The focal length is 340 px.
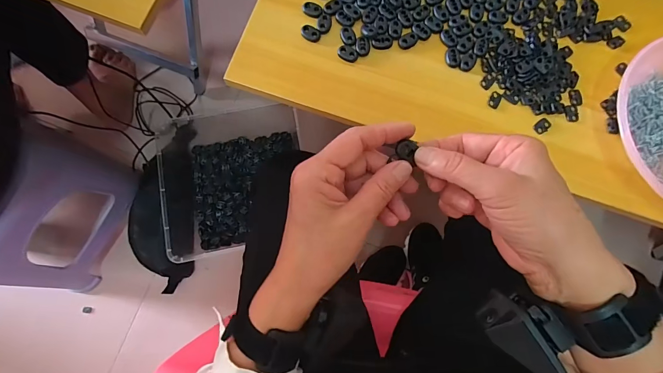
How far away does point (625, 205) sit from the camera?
0.342 metres

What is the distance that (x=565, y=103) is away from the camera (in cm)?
36.1

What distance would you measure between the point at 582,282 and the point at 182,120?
2.710 feet

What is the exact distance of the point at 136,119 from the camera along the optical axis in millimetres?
841

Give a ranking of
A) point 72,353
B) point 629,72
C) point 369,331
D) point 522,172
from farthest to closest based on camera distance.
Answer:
point 72,353 → point 369,331 → point 629,72 → point 522,172

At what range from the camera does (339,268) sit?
9.15 inches

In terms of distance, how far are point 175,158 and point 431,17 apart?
2.175 ft

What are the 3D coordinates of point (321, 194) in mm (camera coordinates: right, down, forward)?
(-7, 5, 228)

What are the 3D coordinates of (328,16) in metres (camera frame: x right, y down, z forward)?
(-0.004, -0.181, 0.367)

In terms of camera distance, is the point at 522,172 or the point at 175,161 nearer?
the point at 522,172

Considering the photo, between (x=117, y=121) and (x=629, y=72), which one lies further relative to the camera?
(x=117, y=121)

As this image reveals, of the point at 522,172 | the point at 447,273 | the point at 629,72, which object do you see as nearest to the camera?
the point at 522,172

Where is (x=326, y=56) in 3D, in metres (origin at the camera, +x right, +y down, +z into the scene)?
(-0.005, -0.138, 0.365)

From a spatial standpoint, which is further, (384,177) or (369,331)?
(369,331)

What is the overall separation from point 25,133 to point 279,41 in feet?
1.501

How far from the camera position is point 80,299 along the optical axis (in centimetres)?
75.2

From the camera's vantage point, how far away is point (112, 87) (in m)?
0.786

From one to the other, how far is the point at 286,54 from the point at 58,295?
76.0 cm

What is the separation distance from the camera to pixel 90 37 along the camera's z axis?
0.798 metres

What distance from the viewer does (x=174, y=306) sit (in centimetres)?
77.8

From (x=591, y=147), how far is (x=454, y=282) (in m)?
0.387

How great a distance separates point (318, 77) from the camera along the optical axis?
14.31 inches

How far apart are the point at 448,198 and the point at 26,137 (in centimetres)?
62.8
